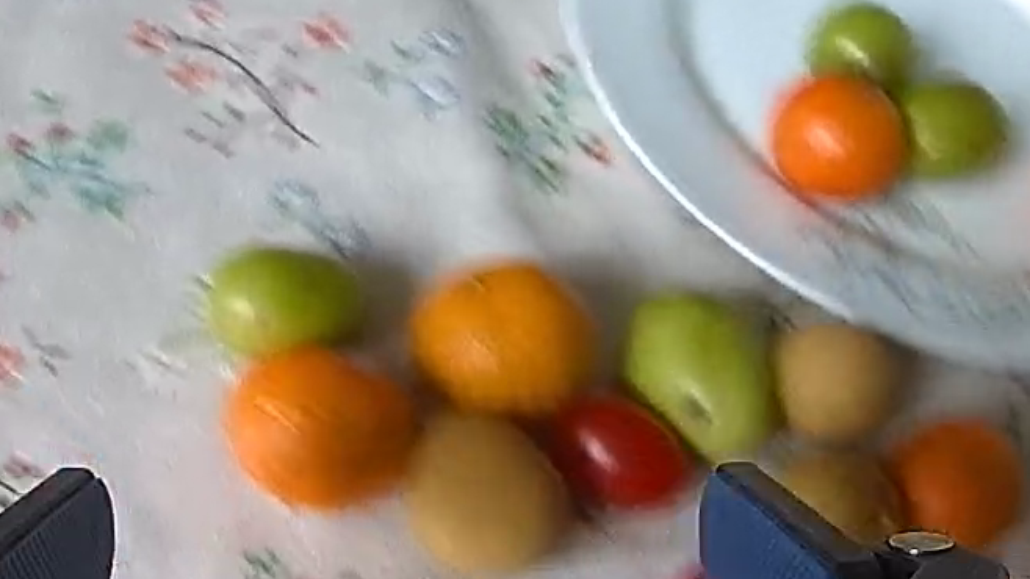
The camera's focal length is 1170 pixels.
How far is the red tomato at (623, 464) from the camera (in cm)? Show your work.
True size ≈ 2.5 cm
Endpoints: (579, 398), (651, 505)
Size in pixels = √((651 − 579)² + (505 − 398)²) = 129 px
Distance = focal length × true size ÷ size in pixels = 1170 × 2.5 ÷ 129 = 22.7 cm
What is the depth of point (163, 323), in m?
0.238
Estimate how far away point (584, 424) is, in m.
0.214
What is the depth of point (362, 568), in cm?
20.5
